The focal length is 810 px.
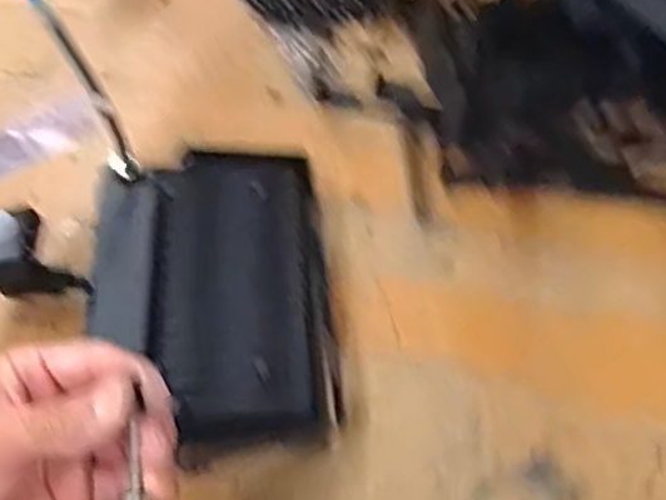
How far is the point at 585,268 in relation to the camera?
48.8 cm

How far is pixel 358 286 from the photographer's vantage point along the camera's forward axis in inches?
18.01

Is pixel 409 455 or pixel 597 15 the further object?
pixel 597 15

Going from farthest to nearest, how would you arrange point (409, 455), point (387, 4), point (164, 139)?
point (387, 4), point (164, 139), point (409, 455)

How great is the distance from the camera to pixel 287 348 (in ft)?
1.391

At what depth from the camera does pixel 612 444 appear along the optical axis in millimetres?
426

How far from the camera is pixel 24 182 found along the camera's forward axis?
0.485m

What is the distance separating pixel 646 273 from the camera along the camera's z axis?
49.1 centimetres

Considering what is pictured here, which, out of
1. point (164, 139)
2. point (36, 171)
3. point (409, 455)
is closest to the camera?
point (409, 455)

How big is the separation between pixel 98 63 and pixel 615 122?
0.356 meters

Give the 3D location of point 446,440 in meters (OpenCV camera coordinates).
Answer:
(0.057, 0.096, 0.414)

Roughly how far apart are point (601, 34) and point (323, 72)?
0.183 meters

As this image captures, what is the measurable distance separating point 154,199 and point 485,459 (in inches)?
9.11

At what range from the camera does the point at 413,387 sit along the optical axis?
1.395ft

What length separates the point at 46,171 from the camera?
0.489m

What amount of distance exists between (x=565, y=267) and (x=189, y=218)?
220 mm

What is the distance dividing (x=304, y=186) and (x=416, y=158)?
7.9cm

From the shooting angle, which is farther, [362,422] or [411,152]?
[411,152]

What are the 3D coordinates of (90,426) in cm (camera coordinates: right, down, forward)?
(-9.2, 6.7, 29.7)

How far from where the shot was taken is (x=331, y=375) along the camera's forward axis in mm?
422

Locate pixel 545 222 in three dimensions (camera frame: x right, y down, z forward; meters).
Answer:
(0.127, -0.016, 0.506)

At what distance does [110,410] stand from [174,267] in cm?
15.3
